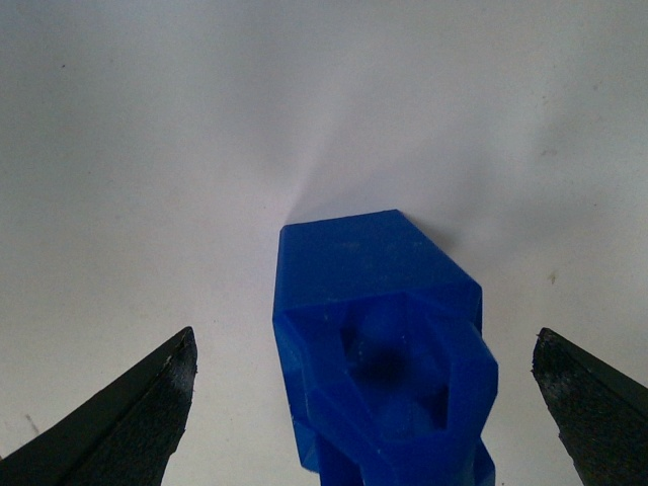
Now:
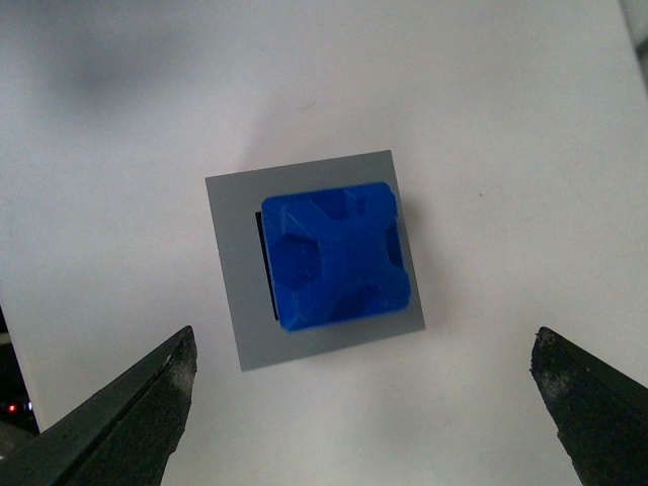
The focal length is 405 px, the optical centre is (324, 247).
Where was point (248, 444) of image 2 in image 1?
[141, 125]
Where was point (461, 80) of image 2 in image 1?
out of view
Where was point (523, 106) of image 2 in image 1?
out of view
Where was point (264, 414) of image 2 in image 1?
[171, 69]
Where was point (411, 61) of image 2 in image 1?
out of view
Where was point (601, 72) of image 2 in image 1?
out of view
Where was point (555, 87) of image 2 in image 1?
out of view
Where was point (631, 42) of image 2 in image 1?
out of view
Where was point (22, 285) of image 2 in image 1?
out of view
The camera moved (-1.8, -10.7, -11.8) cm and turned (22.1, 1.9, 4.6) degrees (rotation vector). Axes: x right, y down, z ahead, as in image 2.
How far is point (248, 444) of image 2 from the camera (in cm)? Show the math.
Same point in image 1: (141, 125)
Lens distortion: small
With the camera's turn undone = (141, 125) rotated by (-22.1, -1.9, -4.6) degrees = (128, 299)
Shift in y = 299 − 444 = -145 px
Pixels from centre = 299 − 247 = 52 px
Depth = (focal length × move down − pixels from centre × move ahead) ÷ shift = (405 × (-10.7) − 52 × (-11.8)) ÷ (-145) = (-4333.5 − (-613.6)) ÷ (-145) = -3719.9 ÷ (-145) = 25.7 cm
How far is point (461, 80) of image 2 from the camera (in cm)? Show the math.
Same point in image 1: out of view, so can't triangulate
Depth by eye ≈ 30.0 cm
